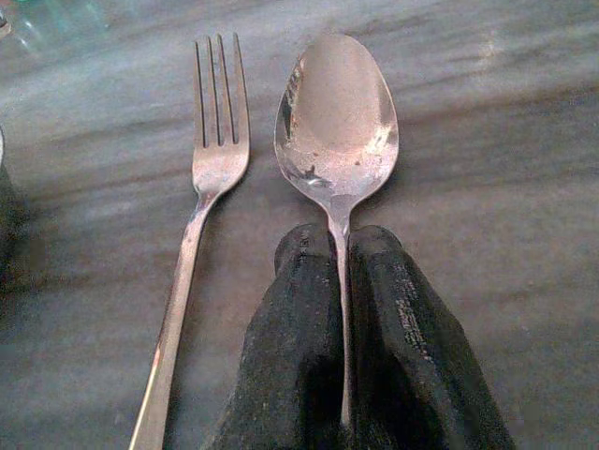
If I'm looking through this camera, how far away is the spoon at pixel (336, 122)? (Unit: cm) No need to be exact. about 13 centimeters
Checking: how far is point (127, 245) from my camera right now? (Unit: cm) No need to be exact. about 13 centimeters
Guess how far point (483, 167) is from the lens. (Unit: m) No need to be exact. about 0.12 meters
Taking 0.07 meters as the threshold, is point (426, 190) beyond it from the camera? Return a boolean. true
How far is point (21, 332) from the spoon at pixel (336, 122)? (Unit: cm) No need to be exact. about 12 centimeters
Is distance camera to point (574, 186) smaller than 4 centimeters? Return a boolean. false
